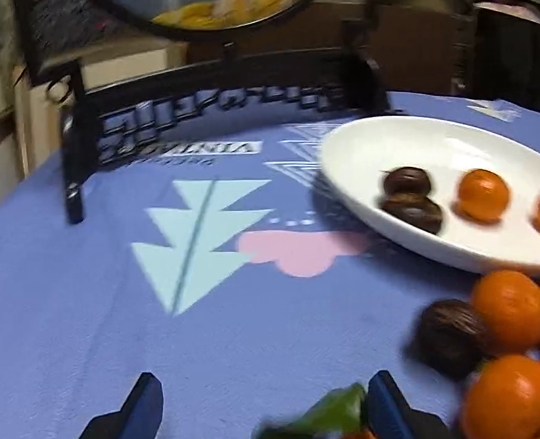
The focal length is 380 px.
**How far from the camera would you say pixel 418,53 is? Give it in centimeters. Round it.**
Depth: 104 cm.

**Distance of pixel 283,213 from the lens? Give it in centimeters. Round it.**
It's roughly 29 cm from the lens.

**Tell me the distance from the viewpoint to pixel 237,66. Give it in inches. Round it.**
It's 15 in away.

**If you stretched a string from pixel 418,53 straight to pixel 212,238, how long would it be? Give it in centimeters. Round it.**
Somewhere around 105 cm.

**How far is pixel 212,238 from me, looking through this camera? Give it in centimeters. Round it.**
I'd say 27 cm.

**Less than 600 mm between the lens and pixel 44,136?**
No.

